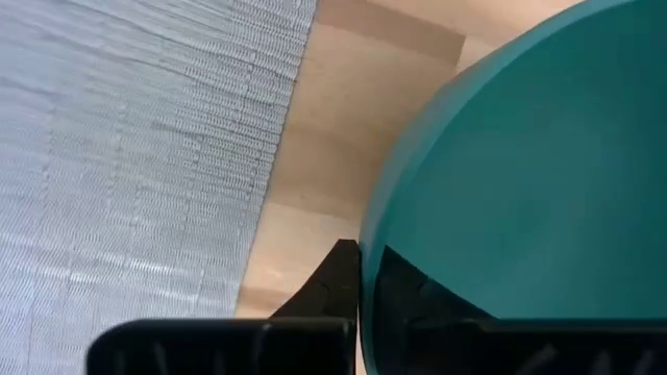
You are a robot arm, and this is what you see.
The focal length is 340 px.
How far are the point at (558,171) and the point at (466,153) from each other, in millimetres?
Estimated: 44 millimetres.

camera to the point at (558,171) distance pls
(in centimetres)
Depth: 13.4 centimetres.

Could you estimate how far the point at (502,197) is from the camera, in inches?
About 5.2 inches.

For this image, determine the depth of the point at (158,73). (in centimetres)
That's 13.7 centimetres.

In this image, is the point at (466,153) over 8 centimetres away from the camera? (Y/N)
Y.

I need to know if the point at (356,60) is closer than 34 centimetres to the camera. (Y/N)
Y.

